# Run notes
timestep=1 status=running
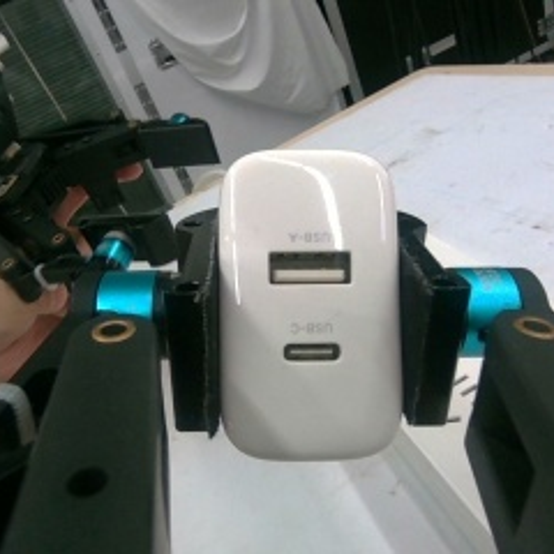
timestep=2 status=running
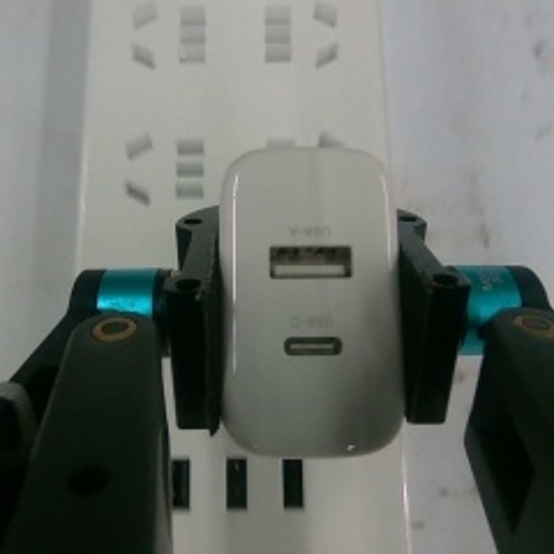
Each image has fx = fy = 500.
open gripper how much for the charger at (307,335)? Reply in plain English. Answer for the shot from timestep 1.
33 millimeters wide.
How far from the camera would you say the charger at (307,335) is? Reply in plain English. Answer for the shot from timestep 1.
95 millimeters from the camera.
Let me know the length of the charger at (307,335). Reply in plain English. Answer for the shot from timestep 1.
I'd guess 60 millimeters.
